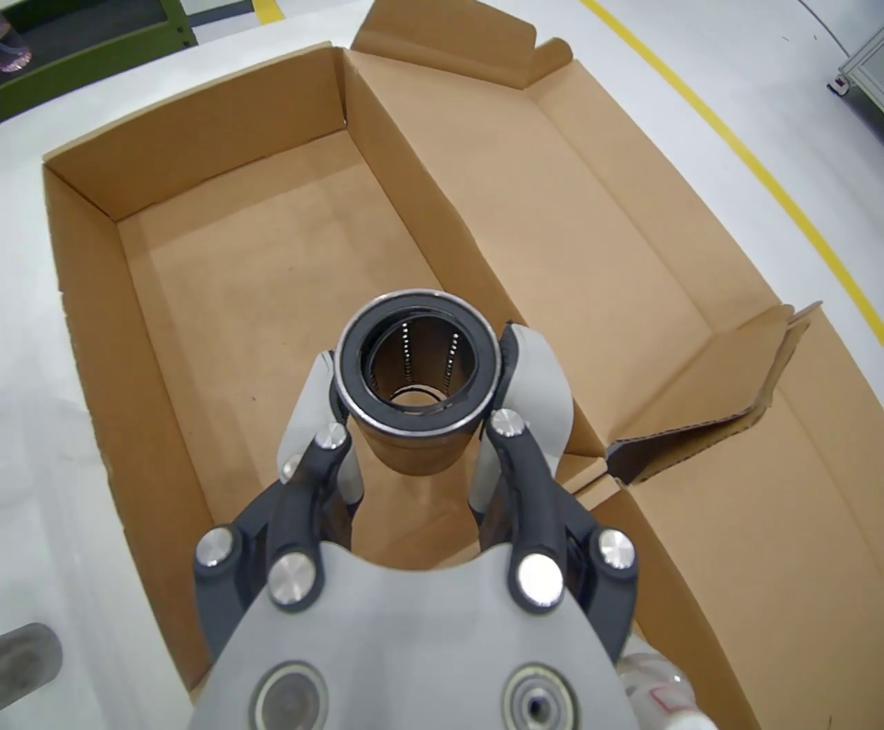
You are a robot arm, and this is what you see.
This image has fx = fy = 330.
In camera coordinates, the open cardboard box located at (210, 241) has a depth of 24.8 cm.
